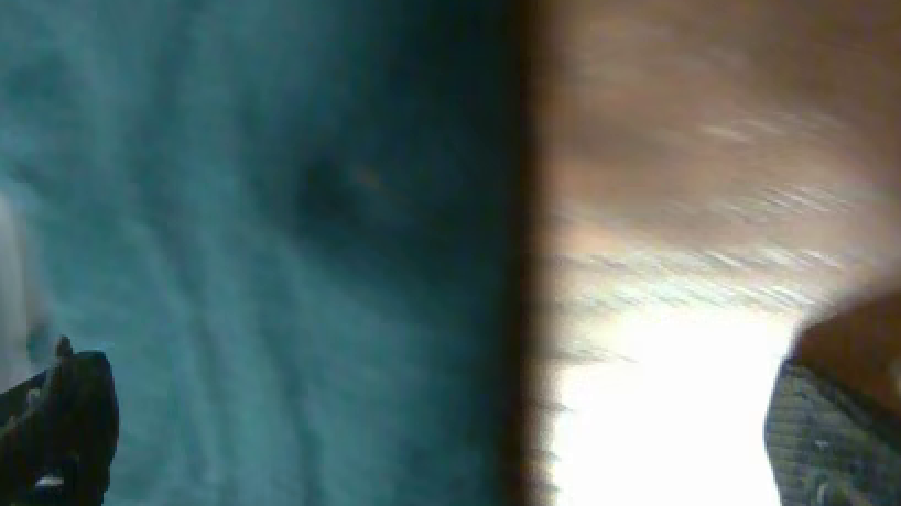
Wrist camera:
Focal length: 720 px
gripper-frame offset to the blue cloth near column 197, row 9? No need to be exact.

Go 5 centimetres to the left, 4 centimetres up and 8 centimetres forward.

